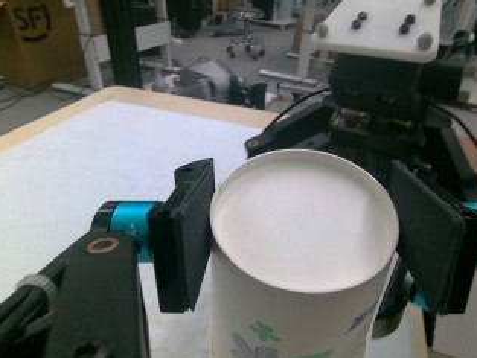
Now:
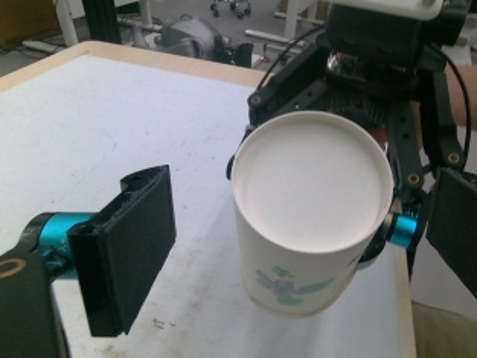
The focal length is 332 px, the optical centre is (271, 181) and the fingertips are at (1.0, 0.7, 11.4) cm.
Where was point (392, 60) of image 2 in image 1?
[395, 112]
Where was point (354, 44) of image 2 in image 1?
[355, 96]
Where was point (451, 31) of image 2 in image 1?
[452, 82]
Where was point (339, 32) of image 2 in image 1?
[341, 84]
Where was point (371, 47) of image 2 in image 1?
[372, 97]
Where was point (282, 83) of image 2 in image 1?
[281, 131]
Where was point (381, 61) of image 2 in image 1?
[385, 116]
